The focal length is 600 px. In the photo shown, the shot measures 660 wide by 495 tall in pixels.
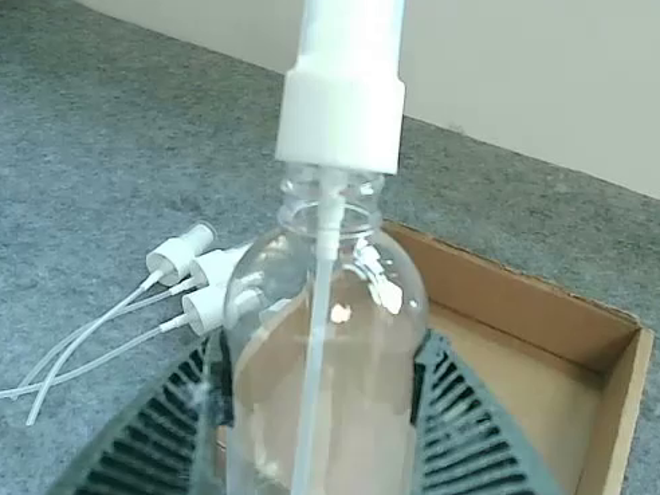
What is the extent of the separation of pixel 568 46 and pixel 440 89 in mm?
104

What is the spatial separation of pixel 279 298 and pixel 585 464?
0.220 metres

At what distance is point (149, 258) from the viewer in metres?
0.340

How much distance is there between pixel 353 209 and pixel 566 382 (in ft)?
0.795

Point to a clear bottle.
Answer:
(329, 301)

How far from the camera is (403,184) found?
43.3 cm

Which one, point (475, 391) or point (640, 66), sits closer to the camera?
point (475, 391)

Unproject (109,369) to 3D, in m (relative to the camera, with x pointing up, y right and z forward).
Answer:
(-0.060, -0.108, 0.300)

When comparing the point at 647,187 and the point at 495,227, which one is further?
the point at 647,187

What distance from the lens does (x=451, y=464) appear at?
8.9 centimetres

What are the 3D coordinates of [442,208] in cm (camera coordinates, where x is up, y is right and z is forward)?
(2.7, 7.7, 41.4)

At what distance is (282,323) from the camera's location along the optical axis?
10.8cm

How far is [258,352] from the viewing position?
11.1cm

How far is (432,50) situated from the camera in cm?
47.0

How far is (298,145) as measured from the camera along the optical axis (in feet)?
0.333

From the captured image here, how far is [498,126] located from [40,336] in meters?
0.352

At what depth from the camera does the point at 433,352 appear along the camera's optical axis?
112 millimetres

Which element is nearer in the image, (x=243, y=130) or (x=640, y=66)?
(x=640, y=66)
